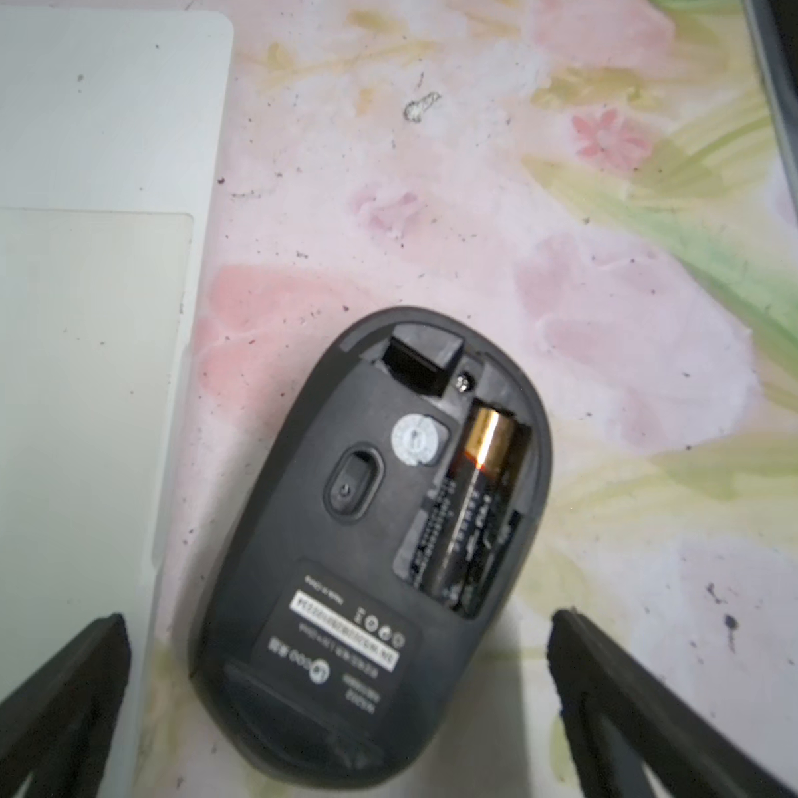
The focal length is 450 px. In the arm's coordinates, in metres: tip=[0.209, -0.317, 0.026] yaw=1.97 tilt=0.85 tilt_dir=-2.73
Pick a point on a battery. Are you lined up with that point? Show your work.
Battery: pixel (475, 497)
Spot straight below the gripper: (338, 641)
Gap right in the image ≈ 0.028 m
Gap up in the image ≈ 0.026 m
Image right, in the arm's axes = (cos(yaw), sin(yaw)) = (cos(1.97), sin(1.97)) = (-0.389, 0.921)
Image up, in the arm's axes = (-sin(yaw), cos(yaw)) = (-0.921, -0.389)
Move = gap right × image right + gap up × image up = 0.028 × (-0.389, 0.921) + 0.026 × (-0.921, -0.389) = (-0.035, 0.016) m
New position = tip + move = (0.209, -0.317) + (-0.035, 0.016) = (0.174, -0.301) m
Distance to move = √((-0.035)² + 0.016²) = 0.038 m
Lined up (within 0.02 m)? 0.038 ≥ 0.02, so no
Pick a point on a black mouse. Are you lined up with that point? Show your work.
Black mouse: pixel (365, 518)
Spot straight below the gripper: (338, 641)
Gap right in the image ≈ 0.006 m
Gap up in the image ≈ 0.021 m
Image right, in the arm's axes = (cos(yaw), sin(yaw)) = (cos(1.97), sin(1.97)) = (-0.389, 0.921)
Image up, in the arm's axes = (-sin(yaw), cos(yaw)) = (-0.921, -0.389)
Move = gap right × image right + gap up × image up = 0.006 × (-0.389, 0.921) + 0.021 × (-0.921, -0.389) = (-0.022, -0.003) m
New position = tip + move = (0.209, -0.317) + (-0.022, -0.003) = (0.187, -0.320) m
Distance to move = √((-0.022)² + (-0.003)²) = 0.022 m
Lined up (within 0.02 m)? 0.022 ≥ 0.02, so no
